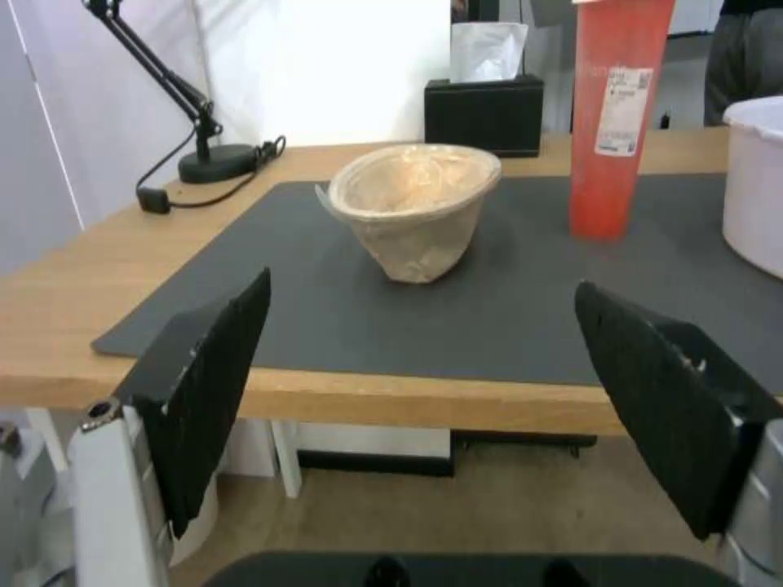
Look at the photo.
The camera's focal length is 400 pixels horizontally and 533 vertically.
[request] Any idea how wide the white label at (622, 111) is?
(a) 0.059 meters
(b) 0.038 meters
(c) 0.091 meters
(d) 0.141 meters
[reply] b
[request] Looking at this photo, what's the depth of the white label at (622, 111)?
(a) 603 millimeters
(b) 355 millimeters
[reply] b
